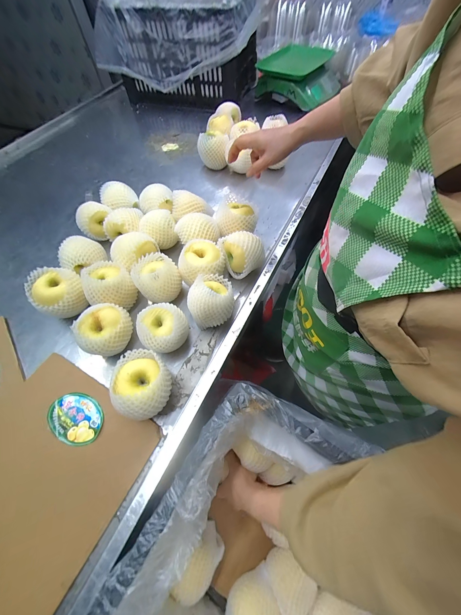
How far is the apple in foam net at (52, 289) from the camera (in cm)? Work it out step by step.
Edges: (25, 294), (84, 294)
Actual size ≈ 11.9 cm
Size in the image = 84 - 25 = 59 px
Focal length ≈ 230 px
Depth = focal length * actual size / size in the image = 230 * 11.9 / 59 = 46.4 cm
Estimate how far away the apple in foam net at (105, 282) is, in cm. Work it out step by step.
Edges: (82, 289), (137, 289)
Actual size ≈ 10.9 cm
Size in the image = 137 - 82 = 55 px
Depth = focal length * actual size / size in the image = 230 * 10.9 / 55 = 45.6 cm
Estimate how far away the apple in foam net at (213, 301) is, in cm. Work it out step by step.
Edges: (211, 274), (211, 328)
Actual size ≈ 10.4 cm
Size in the image = 328 - 274 = 54 px
Depth = focal length * actual size / size in the image = 230 * 10.4 / 54 = 44.3 cm
